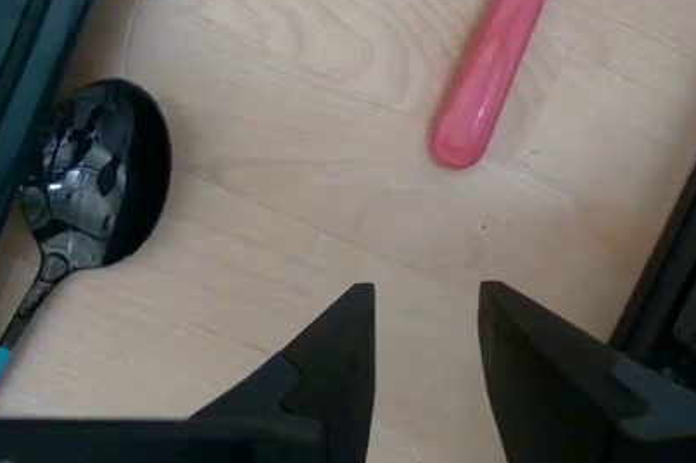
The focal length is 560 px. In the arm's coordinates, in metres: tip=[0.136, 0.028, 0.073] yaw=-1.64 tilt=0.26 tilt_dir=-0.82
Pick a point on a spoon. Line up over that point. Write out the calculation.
Spoon: at (97, 185)
Spot straight below the gripper: (360, 222)
Error right in the picture ≈ -0.077 m
Error up in the picture ≈ 0.016 m
Picture right, in the arm's axes = (cos(yaw), sin(yaw)) = (cos(-1.64), sin(-1.64)) = (-0.069, -0.998)
Picture up, in the arm's axes = (-sin(yaw), cos(yaw)) = (0.998, -0.069)
Move = error right * picture right + error up * picture up = -0.077 * (-0.069, -0.998) + 0.016 * (0.998, -0.069) = (0.021, 0.076) m
New position = tip + move = (0.136, 0.028) + (0.021, 0.076) = (0.157, 0.104) m
Distance to move = sqrt(0.021^2 + 0.076^2) = 0.079 m
Already lined up (within 0.02 m)? 0.079 >= 0.02, so no
